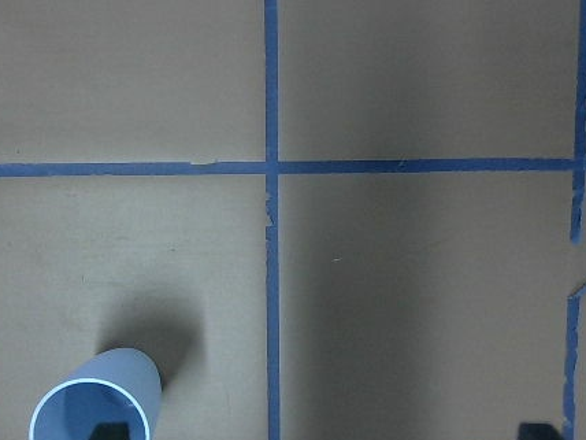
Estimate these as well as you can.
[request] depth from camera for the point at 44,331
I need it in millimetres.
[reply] 507
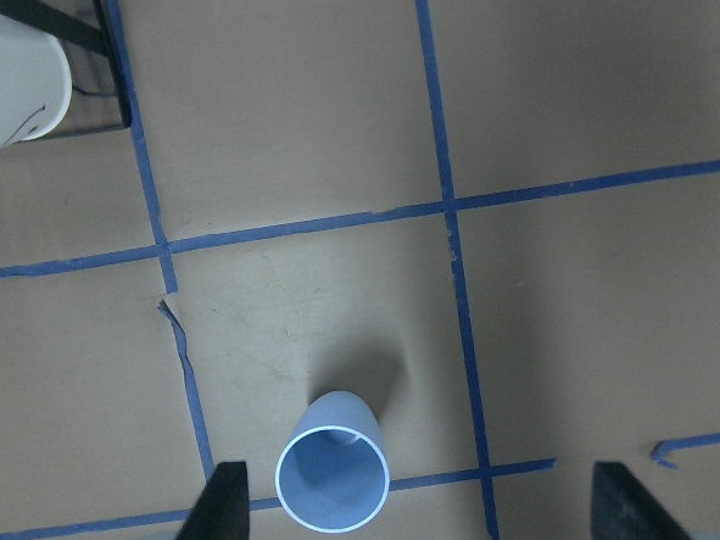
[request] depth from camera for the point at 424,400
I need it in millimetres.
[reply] 491
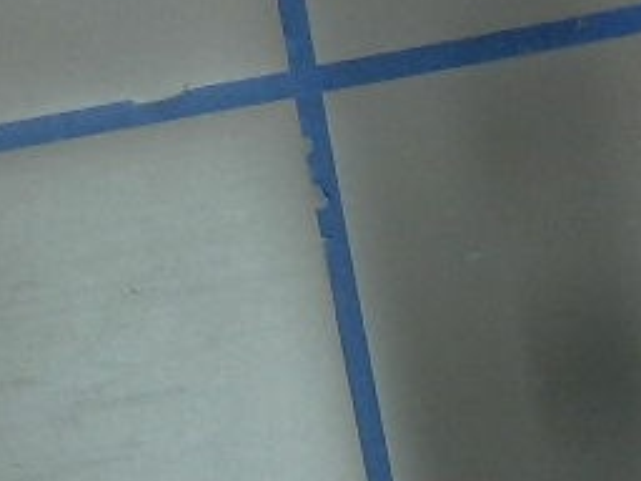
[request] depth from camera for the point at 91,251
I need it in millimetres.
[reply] 439
